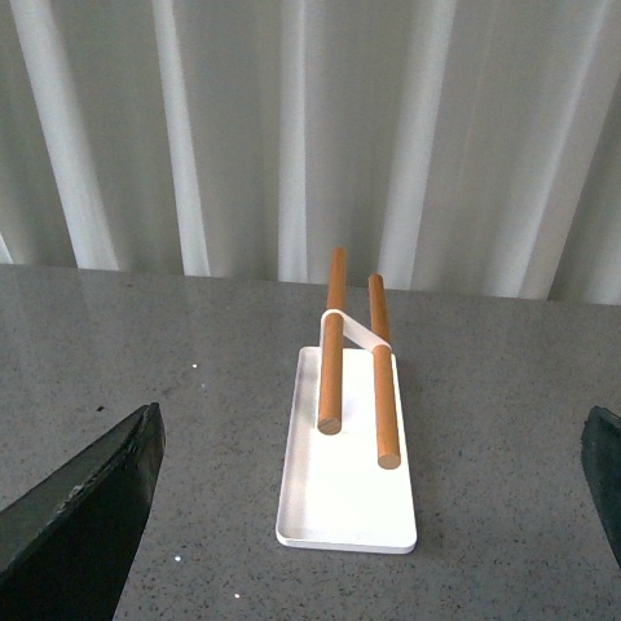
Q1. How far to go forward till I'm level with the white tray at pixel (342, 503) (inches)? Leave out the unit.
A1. 8.3

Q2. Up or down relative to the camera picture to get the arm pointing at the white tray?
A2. down

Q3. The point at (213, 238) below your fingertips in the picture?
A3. no

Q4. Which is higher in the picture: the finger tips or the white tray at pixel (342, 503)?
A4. the finger tips

